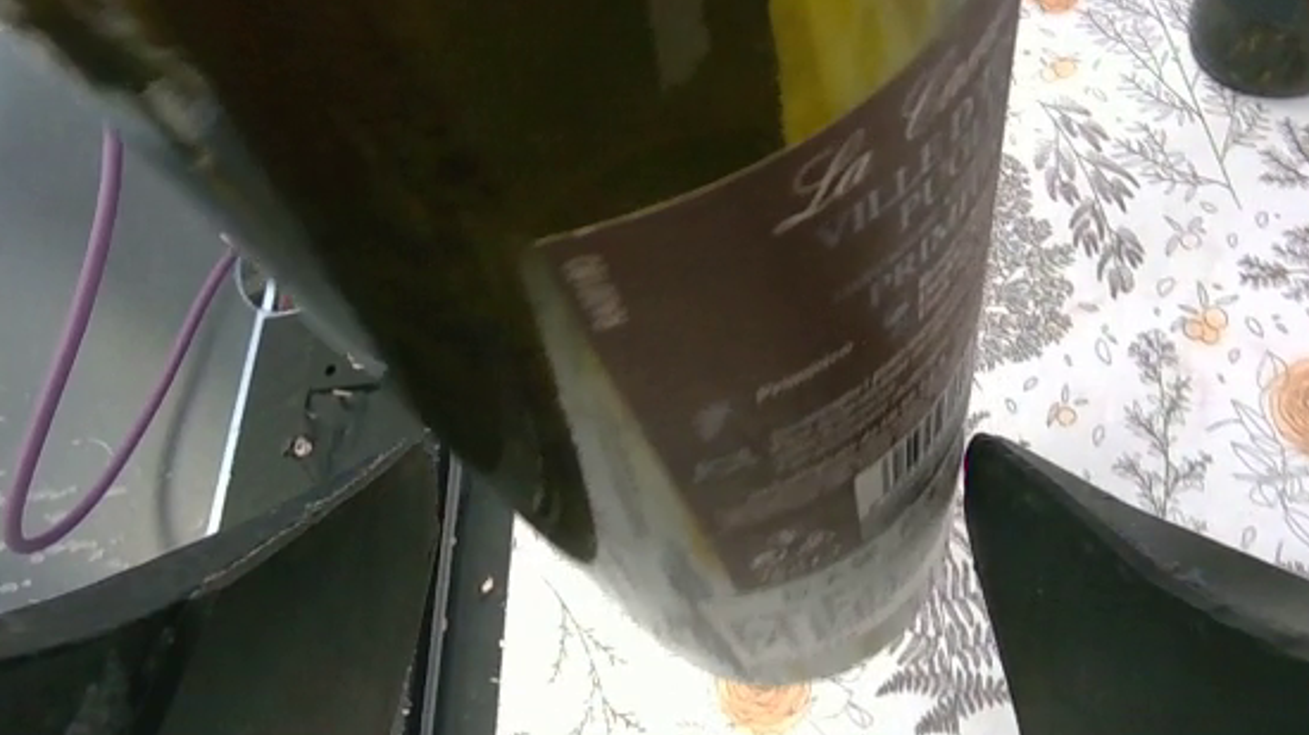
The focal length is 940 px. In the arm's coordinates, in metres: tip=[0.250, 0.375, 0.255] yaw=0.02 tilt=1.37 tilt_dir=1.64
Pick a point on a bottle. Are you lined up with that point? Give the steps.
Bottle: at (589, 70)
Spot straight below the gripper: (865, 681)
Error right in the picture ≈ 0.021 m (measured parallel to the ground, though from here the point appears left of the landing spot)
Error up in the picture ≈ -0.014 m (measured parallel to the ground, though from here the point appears above the landing spot)
Picture right, in the arm's axes = (cos(yaw), sin(yaw)) = (cos(0.02), sin(0.02)) = (1.000, 0.020)
Picture up, in the arm's axes = (-sin(yaw), cos(yaw)) = (-0.020, 1.000)
Move = error right × picture right + error up × picture up = 0.021 × (1.000, 0.020) + (-0.014) × (-0.020, 1.000) = (0.021, -0.014) m
Goal = tip + move = (0.250, 0.375) + (0.021, -0.014) = (0.271, 0.361) m
Distance to move = √(0.021² + (-0.014)²) = 0.025 m
Lined up (within 0.02 m)? 0.025 ≥ 0.02, so no
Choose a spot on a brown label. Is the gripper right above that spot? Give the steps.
Brown label: at (779, 319)
Spot straight below the gripper: (865, 681)
Error right in the picture ≈ 0.027 m (measured parallel to the ground, though from here the point appears left of the landing spot)
Error up in the picture ≈ -0.018 m (measured parallel to the ground, though from here the point appears above the landing spot)
Picture right, in the arm's axes = (cos(yaw), sin(yaw)) = (cos(0.02), sin(0.02)) = (1.000, 0.020)
Picture up, in the arm's axes = (-sin(yaw), cos(yaw)) = (-0.020, 1.000)
Move = error right × picture right + error up × picture up = 0.027 × (1.000, 0.020) + (-0.018) × (-0.020, 1.000) = (0.027, -0.017) m
Goal = tip + move = (0.250, 0.375) + (0.027, -0.017) = (0.277, 0.358) m
Distance to move = √(0.027² + (-0.017)²) = 0.032 m
Lined up (within 0.02 m)? 0.032 ≥ 0.02, so no
